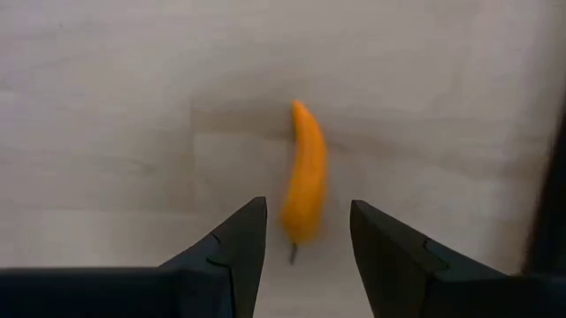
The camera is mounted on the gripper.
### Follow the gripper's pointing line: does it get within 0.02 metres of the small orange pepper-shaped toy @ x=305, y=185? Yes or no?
yes

